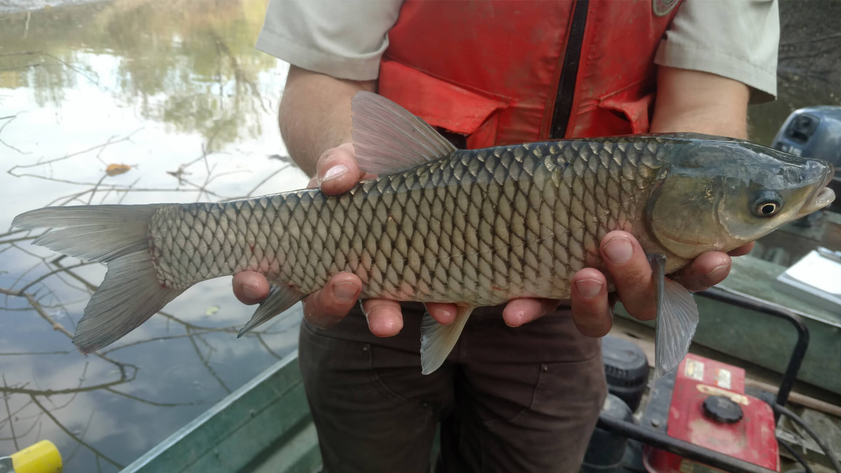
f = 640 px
1. The red fuel tank and point 606,185: which is further from the camera? Format: JSON
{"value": "red fuel tank"}
2. Of point 202,245 and point 121,363, which one is farther from the camera? Format: JSON
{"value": "point 121,363"}
3. What's the z-distance of point 204,225 from the camera? [cm] Format: JSON
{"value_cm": 69.6}
4. Point 204,225 is how far from point 606,185? [cm] Format: JSON
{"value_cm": 42.5}
5. Straight-line distance, the red fuel tank at pixel 715,419 to point 202,245? [cm] Format: JSON
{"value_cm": 93.2}
